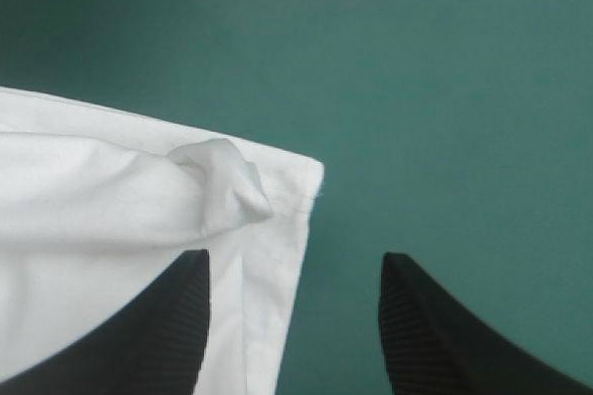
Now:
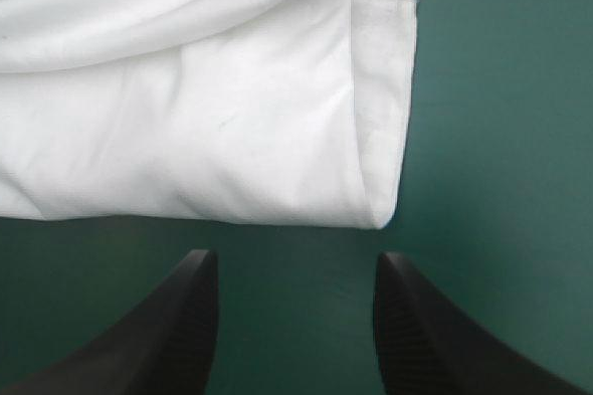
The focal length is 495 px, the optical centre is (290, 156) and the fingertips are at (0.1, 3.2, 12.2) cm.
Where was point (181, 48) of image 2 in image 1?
[25, 256]
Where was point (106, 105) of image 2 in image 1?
out of view
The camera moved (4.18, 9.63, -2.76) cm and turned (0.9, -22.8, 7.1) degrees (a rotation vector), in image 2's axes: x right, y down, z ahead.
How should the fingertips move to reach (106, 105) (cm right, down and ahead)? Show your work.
Same point in image 1: out of view, so can't triangulate
Estimated depth ≈ 25.4 cm
Right of the camera = (x - centre x) · depth / focal length = (106 - 290) · 25.4 / 495 = -9.4 cm
Down from the camera = (y - centre y) · depth / focal length = (105 - 156) · 25.4 / 495 = -2.6 cm
Offset = (right, down, depth) - fingertips = (-9.4, -2.6, 25.4) - (0.1, 3.2, 12.2) = (-9.5, -5.8, 13.2) cm
Is that point where the fingertips would close? no
